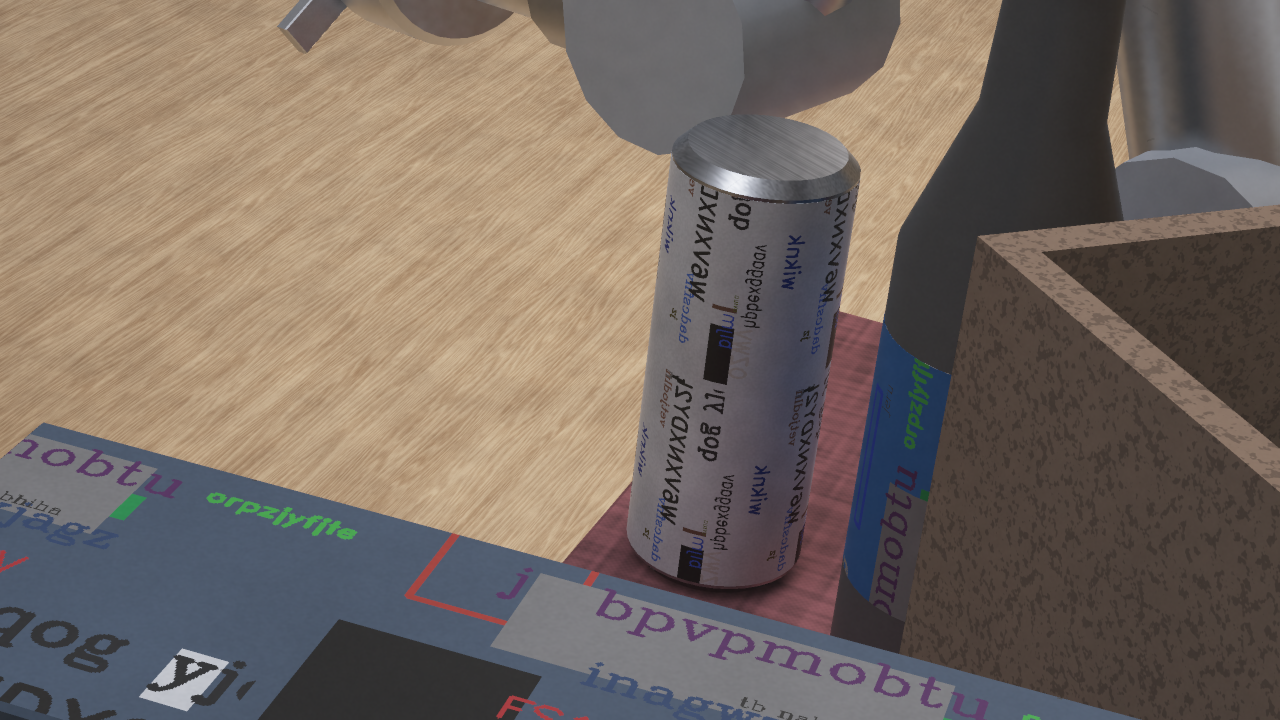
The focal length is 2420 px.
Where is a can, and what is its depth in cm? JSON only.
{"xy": [740, 349], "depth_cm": 67.4}
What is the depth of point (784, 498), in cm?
70.3
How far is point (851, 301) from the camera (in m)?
2.262
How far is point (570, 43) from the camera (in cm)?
74.2
